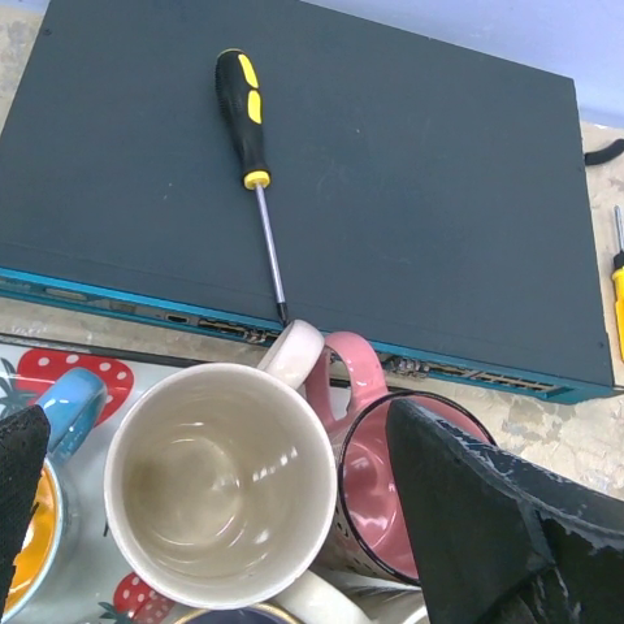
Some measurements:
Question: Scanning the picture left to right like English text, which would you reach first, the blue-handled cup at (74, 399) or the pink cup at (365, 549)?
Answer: the blue-handled cup

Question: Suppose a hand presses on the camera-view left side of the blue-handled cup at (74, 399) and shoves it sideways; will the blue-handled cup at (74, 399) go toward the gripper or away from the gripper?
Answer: toward the gripper

